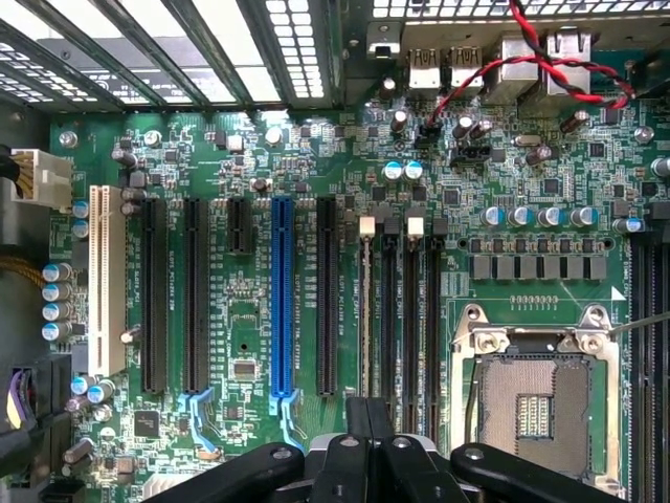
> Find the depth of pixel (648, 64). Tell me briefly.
18 cm.
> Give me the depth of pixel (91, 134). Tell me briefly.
Close to 20 cm.
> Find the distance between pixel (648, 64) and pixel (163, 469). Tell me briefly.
It's about 29 cm.
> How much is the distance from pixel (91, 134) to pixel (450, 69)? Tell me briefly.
It comes to 17 cm.
